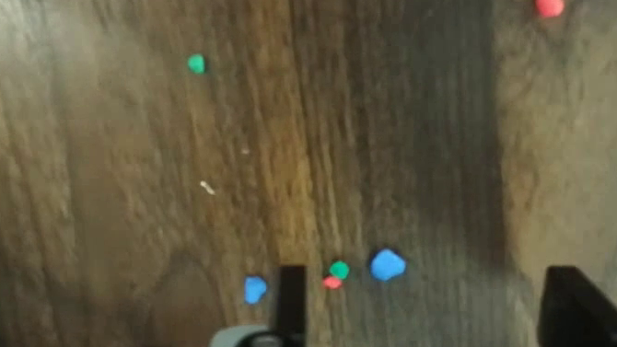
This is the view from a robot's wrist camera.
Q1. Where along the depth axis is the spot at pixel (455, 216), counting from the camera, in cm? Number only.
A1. 17.9

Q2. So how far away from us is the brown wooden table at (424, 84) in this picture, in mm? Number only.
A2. 169

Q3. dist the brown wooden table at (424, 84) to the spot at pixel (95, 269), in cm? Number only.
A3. 9.8

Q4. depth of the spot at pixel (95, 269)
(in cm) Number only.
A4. 17.7

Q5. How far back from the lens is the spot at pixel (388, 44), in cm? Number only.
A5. 16.6

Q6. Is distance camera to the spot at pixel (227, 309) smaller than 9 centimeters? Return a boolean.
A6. false

